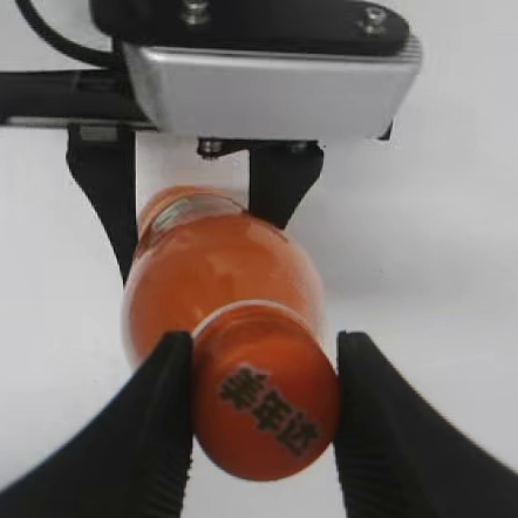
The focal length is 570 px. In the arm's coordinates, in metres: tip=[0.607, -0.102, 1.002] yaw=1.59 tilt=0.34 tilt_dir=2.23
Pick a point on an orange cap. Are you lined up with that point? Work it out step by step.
Orange cap: at (267, 406)
Going straight down, the gripper lands at: (266, 380)
Offset right in the picture ≈ -0.005 m
Offset up in the picture ≈ 0.003 m
Picture right, in the arm's axes = (cos(yaw), sin(yaw)) = (cos(1.59), sin(1.59)) = (-0.019, 1.000)
Picture up, in the arm's axes = (-sin(yaw), cos(yaw)) = (-1.000, -0.019)
Move = offset right × picture right + offset up × picture up = -0.005 × (-0.019, 1.000) + 0.003 × (-1.000, -0.019) = (-0.003, -0.005) m
Target = tip + move = (0.607, -0.102) + (-0.003, -0.005) = (0.604, -0.107) m
Distance to move = √((-0.003)² + (-0.005)²) = 0.006 m
Lined up (within 0.02 m)? 0.006 < 0.02, so yes
